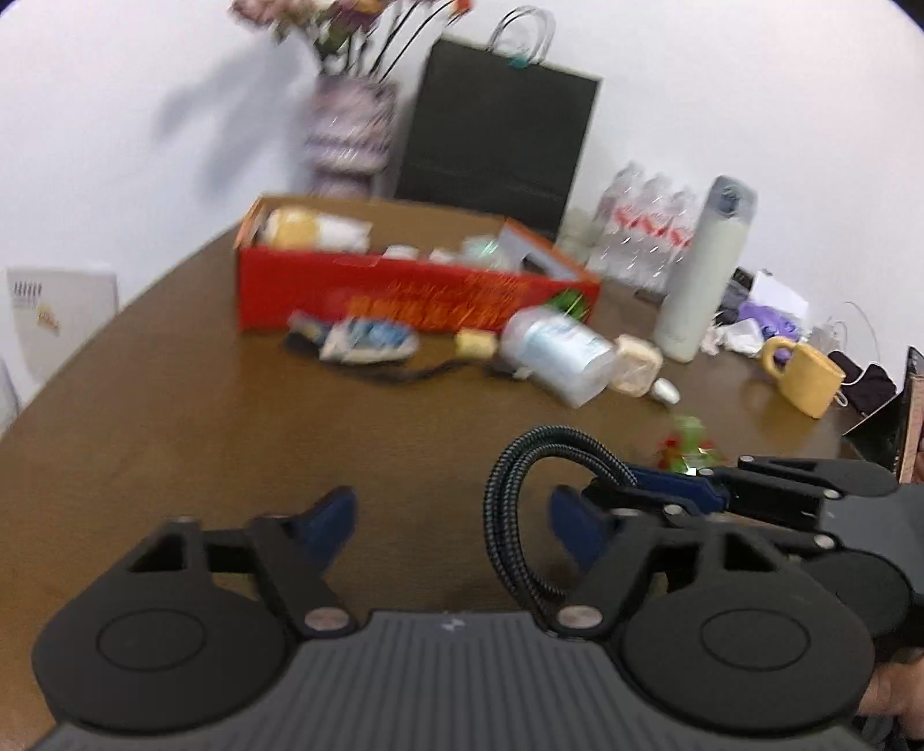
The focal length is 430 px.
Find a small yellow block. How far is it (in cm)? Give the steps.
Pixel: (476, 345)
Edge pixels: (454, 343), (498, 347)
Apparent span = √((498 − 454)² + (347 − 343)²) = 44 px
Real span ≈ 3.7 cm
Distance from the camera = focal length × real span / apparent span = 430 × 3.7 / 44 = 36.2 cm
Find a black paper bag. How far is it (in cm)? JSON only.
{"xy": [496, 127], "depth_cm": 54.0}
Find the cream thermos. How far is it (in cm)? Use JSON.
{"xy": [704, 277], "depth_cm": 43.0}
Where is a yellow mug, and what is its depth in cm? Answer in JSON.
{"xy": [803, 376], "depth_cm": 46.9}
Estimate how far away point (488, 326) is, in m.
0.38
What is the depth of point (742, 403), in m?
0.44
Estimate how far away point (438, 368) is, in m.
0.32
